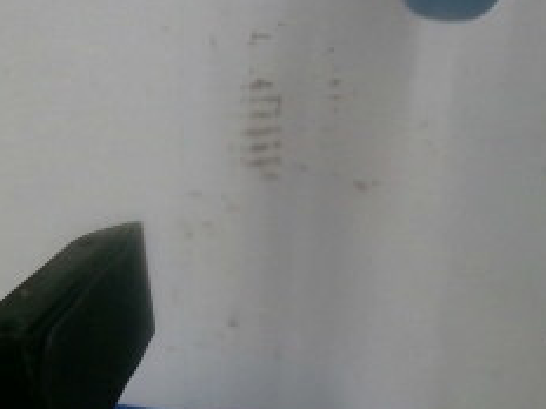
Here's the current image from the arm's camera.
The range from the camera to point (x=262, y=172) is 15 inches.
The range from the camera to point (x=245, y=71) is 15 inches.
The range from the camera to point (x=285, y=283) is 15 inches.
